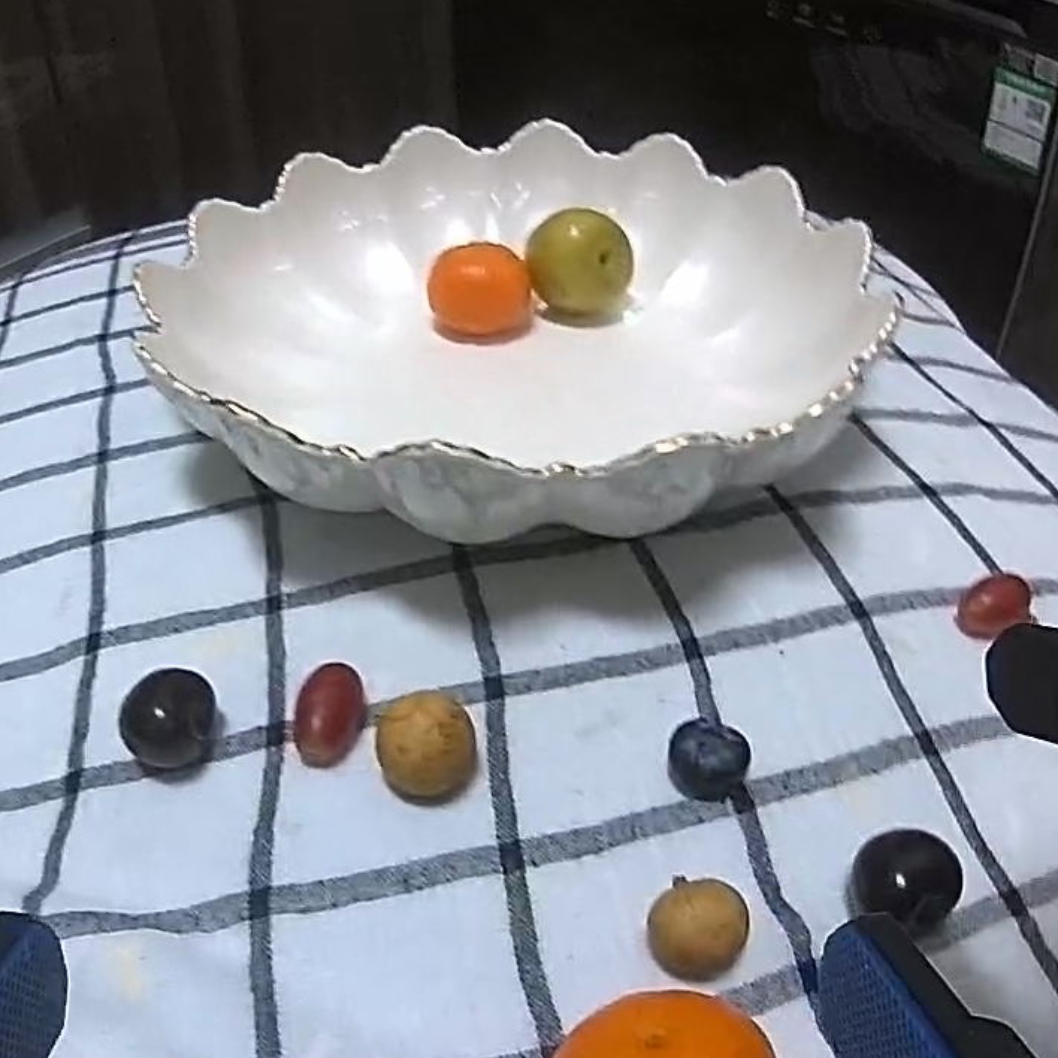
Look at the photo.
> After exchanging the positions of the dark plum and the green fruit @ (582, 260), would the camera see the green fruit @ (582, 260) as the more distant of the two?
No
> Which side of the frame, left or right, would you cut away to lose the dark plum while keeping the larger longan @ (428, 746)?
Right
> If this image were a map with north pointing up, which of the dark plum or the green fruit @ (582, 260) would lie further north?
The green fruit
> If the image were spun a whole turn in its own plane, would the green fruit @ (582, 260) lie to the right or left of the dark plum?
Left
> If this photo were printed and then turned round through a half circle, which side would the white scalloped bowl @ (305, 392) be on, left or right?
Right
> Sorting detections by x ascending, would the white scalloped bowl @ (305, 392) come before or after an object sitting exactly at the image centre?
Before
